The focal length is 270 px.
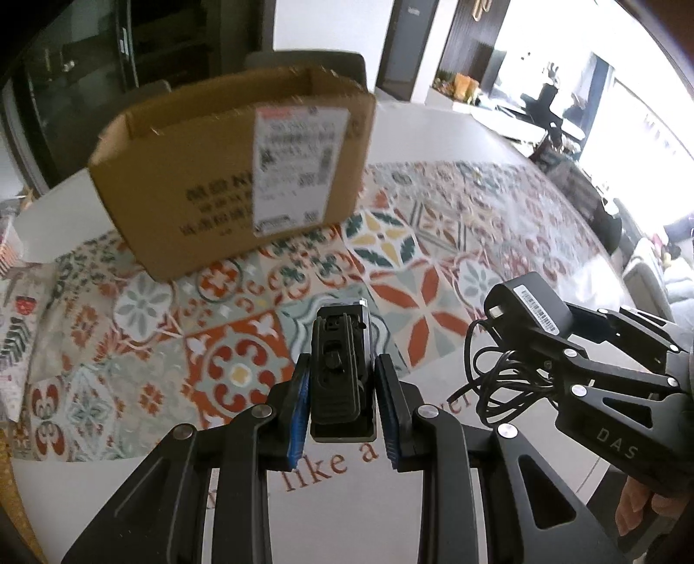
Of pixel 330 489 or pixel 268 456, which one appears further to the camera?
pixel 330 489

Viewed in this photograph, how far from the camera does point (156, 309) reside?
22.1cm

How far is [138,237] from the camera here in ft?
0.559

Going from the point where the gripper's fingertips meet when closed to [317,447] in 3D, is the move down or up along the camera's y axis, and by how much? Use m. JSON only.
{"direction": "down", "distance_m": 0.087}

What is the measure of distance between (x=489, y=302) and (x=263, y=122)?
19.2 cm

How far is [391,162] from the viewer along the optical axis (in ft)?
1.290

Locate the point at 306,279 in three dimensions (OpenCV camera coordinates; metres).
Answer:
(-0.037, -0.016, 0.261)

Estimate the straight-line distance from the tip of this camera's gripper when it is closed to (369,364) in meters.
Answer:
0.024

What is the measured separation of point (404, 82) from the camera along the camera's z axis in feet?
8.956

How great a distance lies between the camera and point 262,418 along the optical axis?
0.073 meters

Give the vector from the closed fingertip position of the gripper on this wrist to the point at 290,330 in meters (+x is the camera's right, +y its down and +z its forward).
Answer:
(-0.047, -0.003, 0.103)

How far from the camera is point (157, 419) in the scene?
172 millimetres

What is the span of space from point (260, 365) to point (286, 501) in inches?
4.68

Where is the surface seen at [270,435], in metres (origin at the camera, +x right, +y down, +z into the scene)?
(-0.022, 0.042, 0.070)

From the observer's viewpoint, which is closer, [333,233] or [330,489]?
[330,489]

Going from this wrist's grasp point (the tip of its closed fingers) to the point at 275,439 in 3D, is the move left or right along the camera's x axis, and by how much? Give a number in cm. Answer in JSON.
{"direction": "left", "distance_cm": 2.0}

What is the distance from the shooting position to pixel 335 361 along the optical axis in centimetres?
10.1

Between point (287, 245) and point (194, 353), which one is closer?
point (194, 353)

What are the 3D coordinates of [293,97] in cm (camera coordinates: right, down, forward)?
(-6.2, -24.4, 25.9)

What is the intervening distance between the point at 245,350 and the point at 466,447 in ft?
0.647

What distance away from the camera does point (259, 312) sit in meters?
0.237

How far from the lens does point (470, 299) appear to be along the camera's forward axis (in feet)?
0.911

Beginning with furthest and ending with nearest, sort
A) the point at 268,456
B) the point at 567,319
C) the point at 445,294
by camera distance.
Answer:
the point at 445,294
the point at 567,319
the point at 268,456

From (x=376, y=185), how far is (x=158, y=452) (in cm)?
37.5

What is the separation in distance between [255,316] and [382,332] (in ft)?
0.388

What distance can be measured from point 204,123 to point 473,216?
363 mm

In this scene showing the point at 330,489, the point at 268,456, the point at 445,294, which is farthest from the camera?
the point at 445,294
